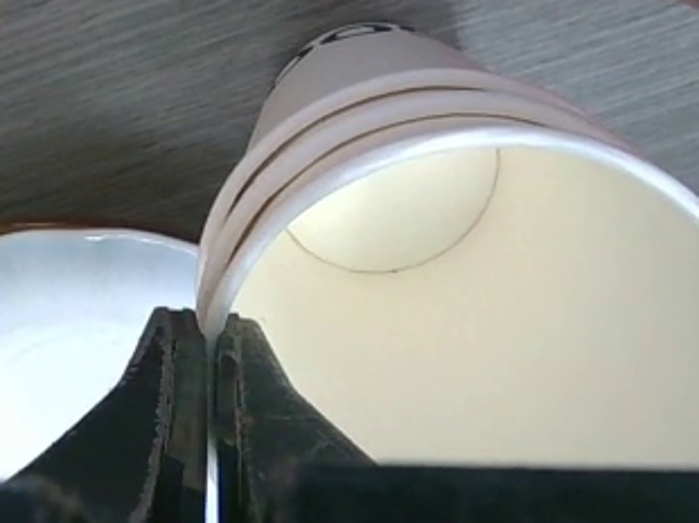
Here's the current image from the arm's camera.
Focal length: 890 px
> Tell me the distance between the camera and pixel [179, 91]. In centimetres, please. Answer in a sentence.
I'd say 26.5 centimeters.
> What's the camera depth reading for pixel [224, 339]? In centimetres, please. Tell me briefly.
Estimated at 12.7 centimeters.
> Depth reading at pixel [474, 174]? In centimetres, please. Tell me briefly.
Close to 21.8 centimeters.
> Distance from pixel [670, 337] to pixel [537, 75]? In centimetres, please. Answer in a sentence.
They're about 12.3 centimeters apart.
